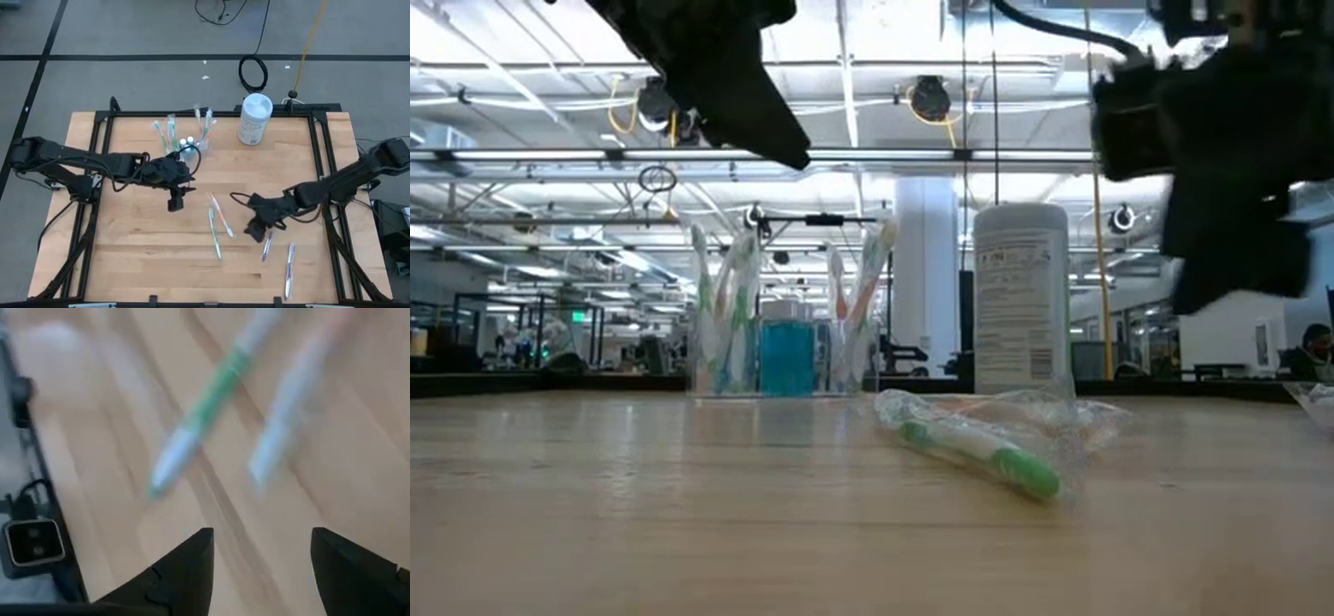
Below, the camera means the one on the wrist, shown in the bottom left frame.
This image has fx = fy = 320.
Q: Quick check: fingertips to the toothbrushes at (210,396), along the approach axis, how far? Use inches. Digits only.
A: 4.5
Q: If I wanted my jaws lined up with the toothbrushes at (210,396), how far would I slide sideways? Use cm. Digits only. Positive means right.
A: -2.5
